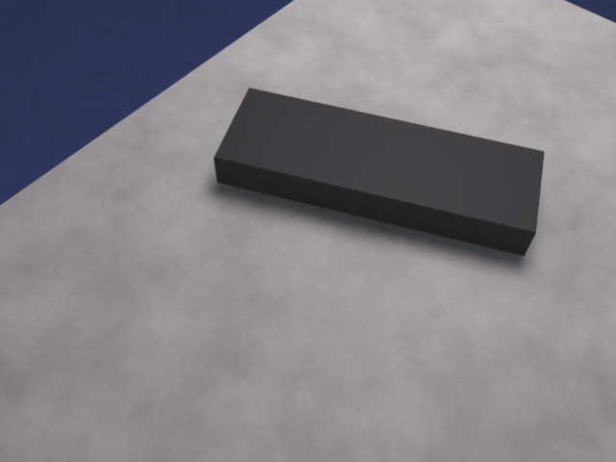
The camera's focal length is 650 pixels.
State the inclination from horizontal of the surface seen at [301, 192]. 90 deg
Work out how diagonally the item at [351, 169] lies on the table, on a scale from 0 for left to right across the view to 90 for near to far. 16 deg
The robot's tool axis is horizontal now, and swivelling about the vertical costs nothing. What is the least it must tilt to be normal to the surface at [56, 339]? 90 deg
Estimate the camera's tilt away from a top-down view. 35 deg
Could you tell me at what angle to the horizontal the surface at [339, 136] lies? 0 deg
